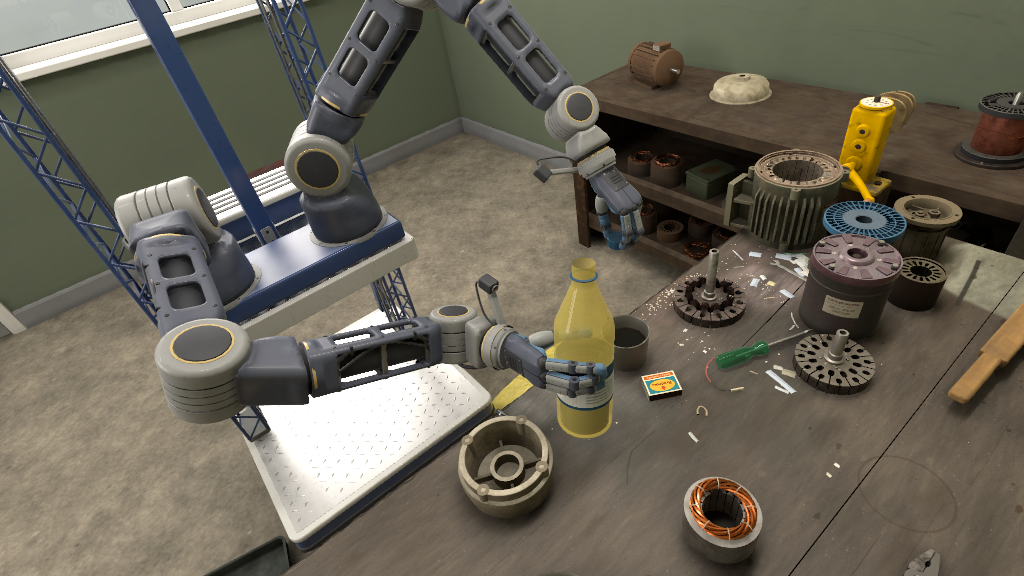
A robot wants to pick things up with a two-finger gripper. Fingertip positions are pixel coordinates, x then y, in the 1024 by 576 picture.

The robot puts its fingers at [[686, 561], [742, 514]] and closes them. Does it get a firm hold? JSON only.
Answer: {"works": false, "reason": "finger_hits_object"}

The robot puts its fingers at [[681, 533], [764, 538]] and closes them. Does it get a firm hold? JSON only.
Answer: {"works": true}

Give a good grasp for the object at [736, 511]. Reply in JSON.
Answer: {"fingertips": [[680, 506], [762, 535]]}

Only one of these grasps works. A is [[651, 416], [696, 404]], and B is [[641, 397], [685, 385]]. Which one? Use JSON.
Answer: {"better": "B", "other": "misses"}

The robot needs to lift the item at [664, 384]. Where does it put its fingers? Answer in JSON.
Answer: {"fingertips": [[637, 390], [683, 381]]}

